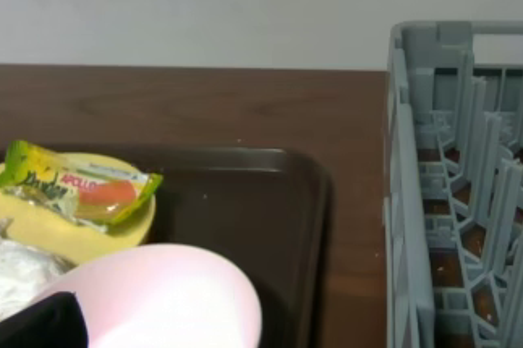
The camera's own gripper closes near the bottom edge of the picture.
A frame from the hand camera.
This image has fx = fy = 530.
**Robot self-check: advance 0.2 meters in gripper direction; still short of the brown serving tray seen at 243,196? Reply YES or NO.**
YES.

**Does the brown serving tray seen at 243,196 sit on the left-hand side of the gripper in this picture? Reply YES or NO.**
YES.

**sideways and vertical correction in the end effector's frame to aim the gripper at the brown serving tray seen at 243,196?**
Left 0.071 meters, down 0.132 meters.

